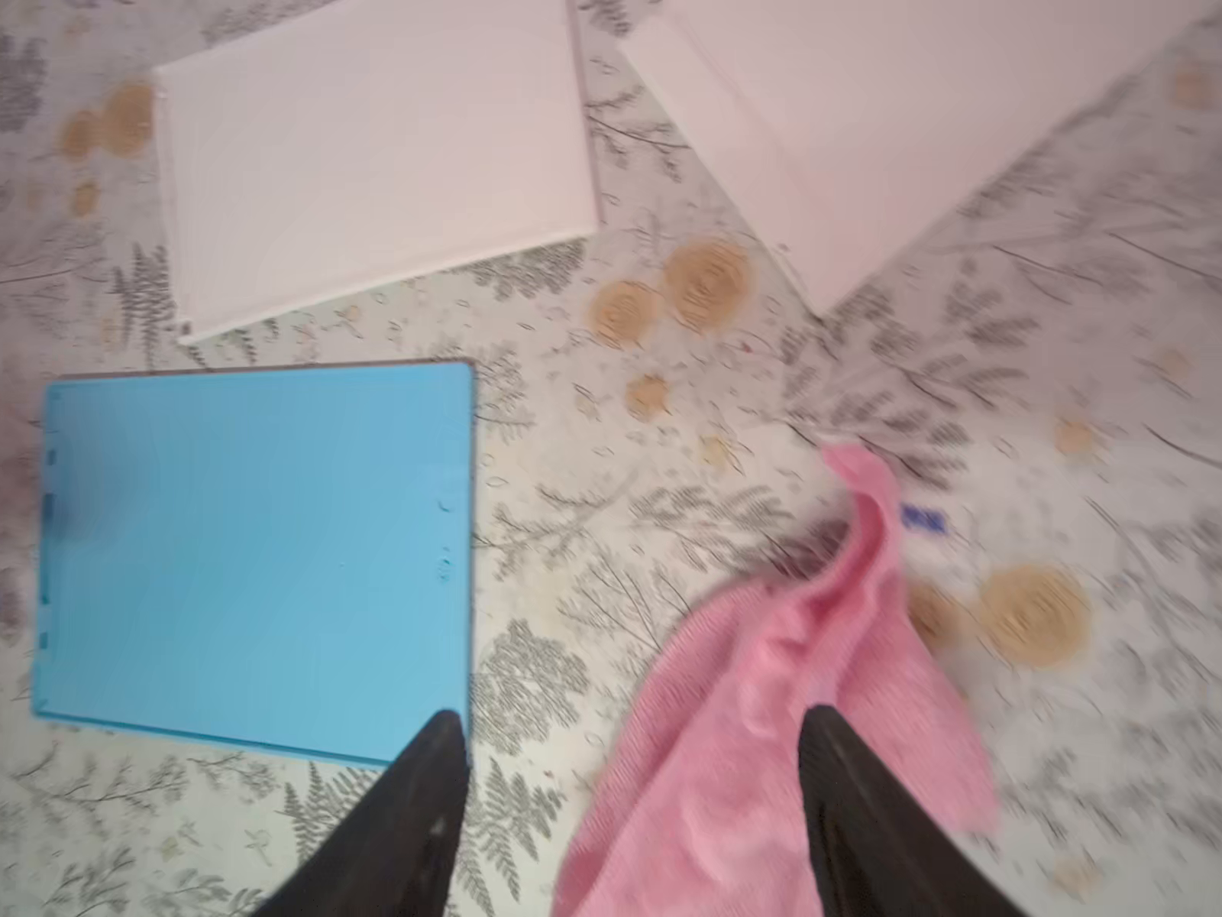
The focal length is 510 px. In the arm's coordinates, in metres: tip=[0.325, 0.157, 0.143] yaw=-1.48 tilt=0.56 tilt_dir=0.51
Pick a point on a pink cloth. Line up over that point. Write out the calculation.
Pink cloth: at (699, 782)
Going straight down, the gripper lands at: (708, 589)
Gap right in the picture ≈ -0.001 m
Gap up in the picture ≈ -0.071 m
Picture right, in the arm's axes = (cos(yaw), sin(yaw)) = (cos(-1.48), sin(-1.48)) = (0.091, -0.996)
Picture up, in the arm's axes = (-sin(yaw), cos(yaw)) = (0.996, 0.091)
Move = gap right · picture right + gap up · picture up = -0.001 · (0.091, -0.996) + (-0.071) · (0.996, 0.091) = (-0.071, -0.005) m
New position = tip + move = (0.325, 0.157) + (-0.071, -0.005) = (0.254, 0.152) m
Distance to move = √((-0.071)² + (-0.005)²) = 0.071 m
Already lined up (within 0.02 m)? 0.071 ≥ 0.02, so no
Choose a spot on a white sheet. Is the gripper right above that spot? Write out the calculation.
White sheet: at (898, 120)
Going straight down, the gripper lands at: (708, 589)
Gap right in the picture ≈ 0.079 m
Gap up in the picture ≈ 0.187 m
Picture right, in the arm's axes = (cos(yaw), sin(yaw)) = (cos(-1.48), sin(-1.48)) = (0.091, -0.996)
Picture up, in the arm's axes = (-sin(yaw), cos(yaw)) = (0.996, 0.091)
Move = gap right · picture right + gap up · picture up = 0.079 · (0.091, -0.996) + 0.187 · (0.996, 0.091) = (0.193, -0.062) m
New position = tip + move = (0.325, 0.157) + (0.193, -0.062) = (0.518, 0.095) m
Distance to move = √(0.193² + (-0.062)²) = 0.203 m
Lined up (within 0.02 m)? 0.203 ≥ 0.02, so no
